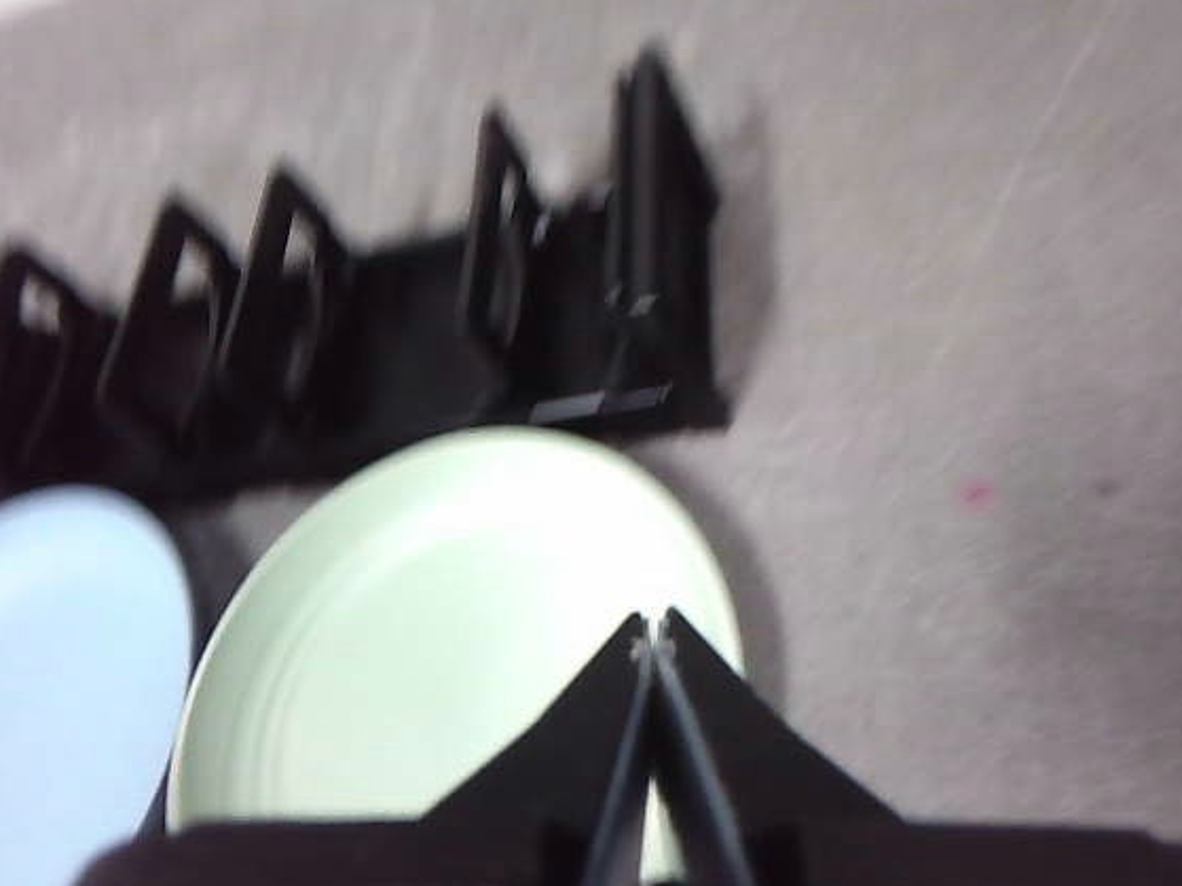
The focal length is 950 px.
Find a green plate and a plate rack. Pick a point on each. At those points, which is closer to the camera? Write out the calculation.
Green plate: at (451, 624), depth ≈ 34.8 cm
Plate rack: at (637, 223), depth ≈ 30.2 cm
Compare the depths: 30.2 < 34.8
Answer: plate rack
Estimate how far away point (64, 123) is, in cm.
61.6
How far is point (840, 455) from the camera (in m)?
0.33
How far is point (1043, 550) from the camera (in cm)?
28.8
